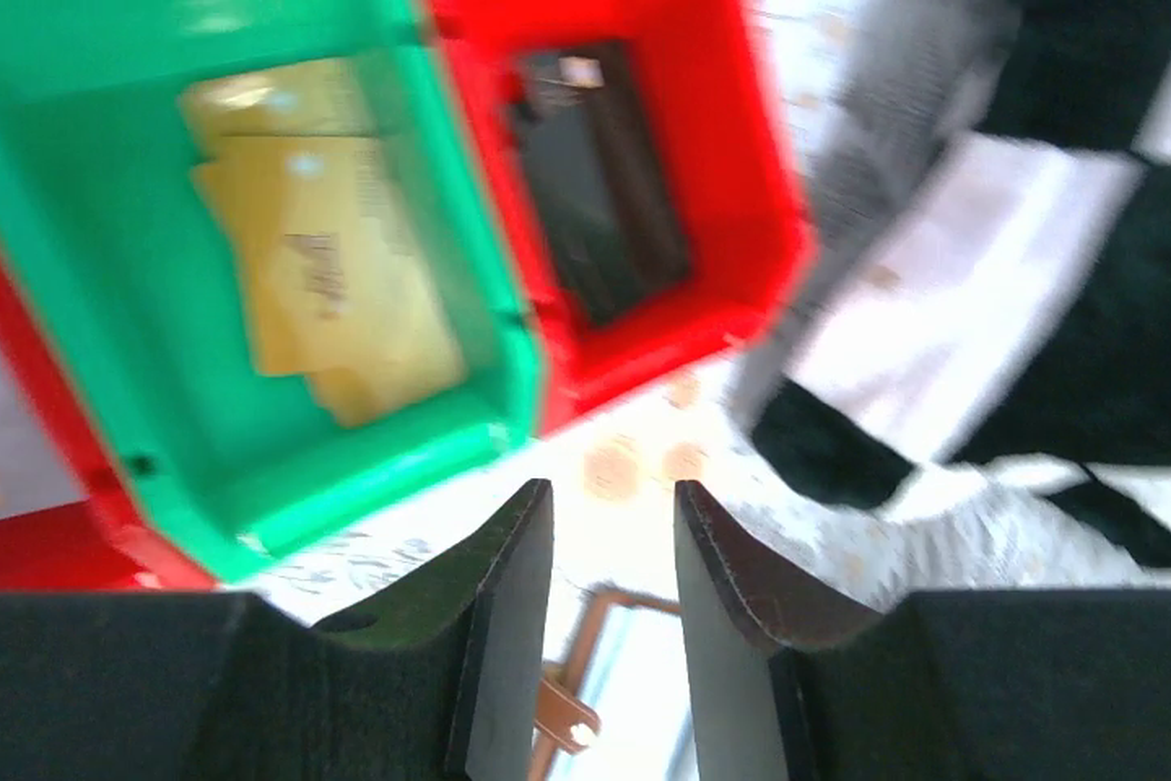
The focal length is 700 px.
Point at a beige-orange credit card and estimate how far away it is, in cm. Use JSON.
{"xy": [300, 98], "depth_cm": 25.3}
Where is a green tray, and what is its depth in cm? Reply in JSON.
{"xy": [64, 74], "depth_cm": 21.2}
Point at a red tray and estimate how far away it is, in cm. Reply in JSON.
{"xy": [701, 74], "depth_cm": 27.9}
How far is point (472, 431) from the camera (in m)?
0.261
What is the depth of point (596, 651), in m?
0.339
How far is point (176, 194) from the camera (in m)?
0.243
